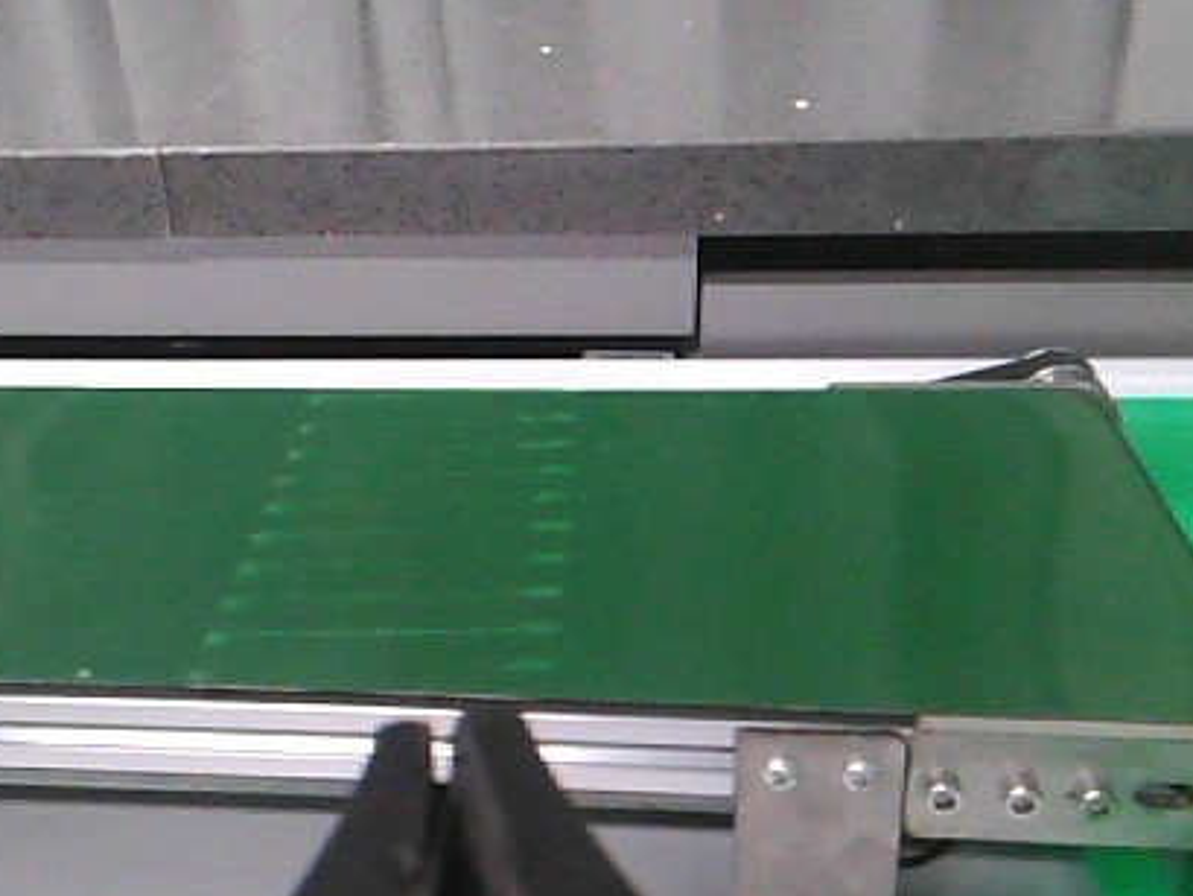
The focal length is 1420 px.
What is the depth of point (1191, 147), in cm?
54.5
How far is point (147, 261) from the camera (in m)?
0.65
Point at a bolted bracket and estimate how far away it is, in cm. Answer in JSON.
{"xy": [818, 792], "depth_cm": 29.7}
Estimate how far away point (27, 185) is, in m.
0.62
